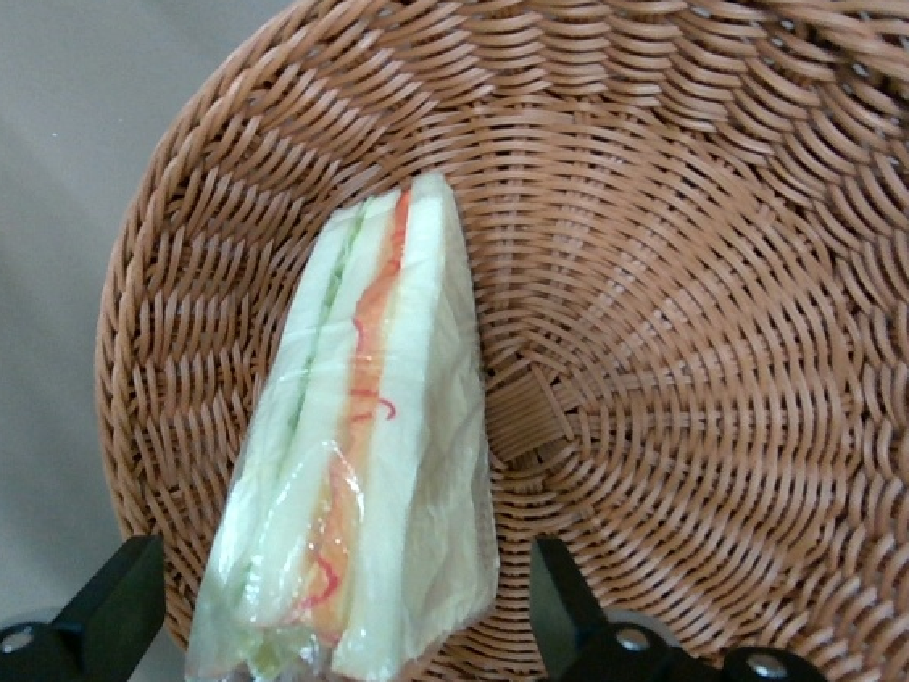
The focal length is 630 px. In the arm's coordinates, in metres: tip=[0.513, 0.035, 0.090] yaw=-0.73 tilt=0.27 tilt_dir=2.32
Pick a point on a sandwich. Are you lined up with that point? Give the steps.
Sandwich: at (363, 468)
Going straight down, the gripper lands at: (352, 547)
Error right in the image ≈ 0.007 m
Error up in the image ≈ 0.027 m
Image right, in the arm's axes = (cos(yaw), sin(yaw)) = (cos(-0.73), sin(-0.73)) = (0.745, -0.667)
Image up, in the arm's axes = (-sin(yaw), cos(yaw)) = (0.667, 0.745)
Move = error right · image right + error up · image up = 0.007 · (0.745, -0.667) + 0.027 · (0.667, 0.745) = (0.023, 0.015) m
New position = tip + move = (0.513, 0.035) + (0.023, 0.015) = (0.536, 0.050) m
Distance to move = √(0.023² + 0.015²) = 0.027 m
Lined up (within 0.02 m)? 0.027 ≥ 0.02, so no
